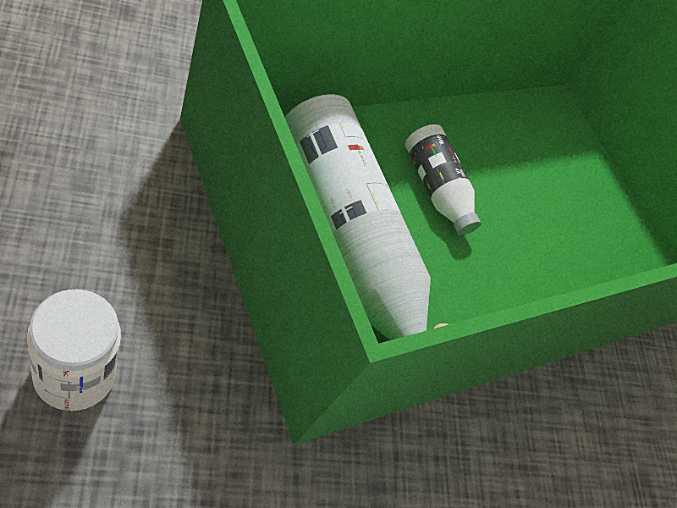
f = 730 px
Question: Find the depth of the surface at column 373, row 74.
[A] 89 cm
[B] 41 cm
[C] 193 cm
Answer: [A]

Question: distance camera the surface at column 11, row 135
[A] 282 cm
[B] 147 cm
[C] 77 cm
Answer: [C]

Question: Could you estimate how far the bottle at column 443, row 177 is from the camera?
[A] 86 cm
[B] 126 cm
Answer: [A]

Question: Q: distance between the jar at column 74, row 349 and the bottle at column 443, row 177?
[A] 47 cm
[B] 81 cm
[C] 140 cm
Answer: [A]

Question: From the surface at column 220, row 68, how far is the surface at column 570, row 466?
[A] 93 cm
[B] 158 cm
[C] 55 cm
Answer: [C]

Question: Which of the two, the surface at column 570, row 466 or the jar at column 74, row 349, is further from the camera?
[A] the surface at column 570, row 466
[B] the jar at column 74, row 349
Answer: [A]

